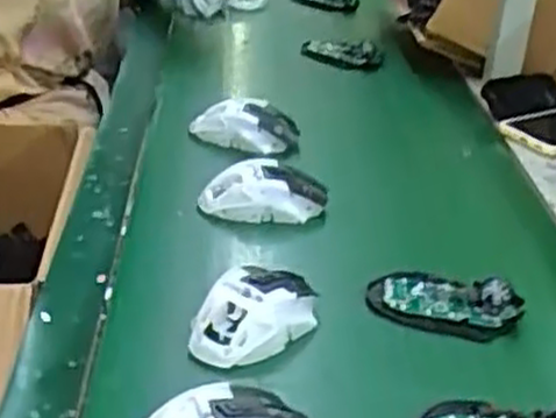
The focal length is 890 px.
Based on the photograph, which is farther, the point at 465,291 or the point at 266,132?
the point at 266,132

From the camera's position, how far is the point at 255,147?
934mm

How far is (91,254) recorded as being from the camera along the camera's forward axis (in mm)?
734

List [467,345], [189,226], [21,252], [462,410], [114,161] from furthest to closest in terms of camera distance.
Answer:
[21,252] > [114,161] > [189,226] > [467,345] > [462,410]

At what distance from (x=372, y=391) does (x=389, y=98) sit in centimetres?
64.2

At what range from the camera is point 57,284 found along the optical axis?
0.698 m

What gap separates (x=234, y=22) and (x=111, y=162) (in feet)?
1.837

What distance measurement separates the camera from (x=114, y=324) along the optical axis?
26.57 inches

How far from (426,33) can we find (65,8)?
483mm

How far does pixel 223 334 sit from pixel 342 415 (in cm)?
10.3

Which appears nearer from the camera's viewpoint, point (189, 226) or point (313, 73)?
point (189, 226)

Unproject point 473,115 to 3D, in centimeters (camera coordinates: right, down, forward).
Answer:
(25.4, -12.1, 116.6)

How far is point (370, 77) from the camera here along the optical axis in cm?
123.5

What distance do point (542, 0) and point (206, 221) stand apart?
0.567 metres

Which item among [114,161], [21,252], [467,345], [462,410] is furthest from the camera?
[21,252]

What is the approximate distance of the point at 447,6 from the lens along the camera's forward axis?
1.163 meters

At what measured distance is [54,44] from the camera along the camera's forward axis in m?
1.221

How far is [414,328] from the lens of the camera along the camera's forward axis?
2.263 feet

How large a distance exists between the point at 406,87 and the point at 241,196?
0.512 meters

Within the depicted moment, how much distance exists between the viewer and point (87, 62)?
4.216 ft

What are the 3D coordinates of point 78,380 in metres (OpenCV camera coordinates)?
(-0.133, 0.114, 0.596)

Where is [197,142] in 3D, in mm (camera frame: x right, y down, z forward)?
(-87, -71, 953)
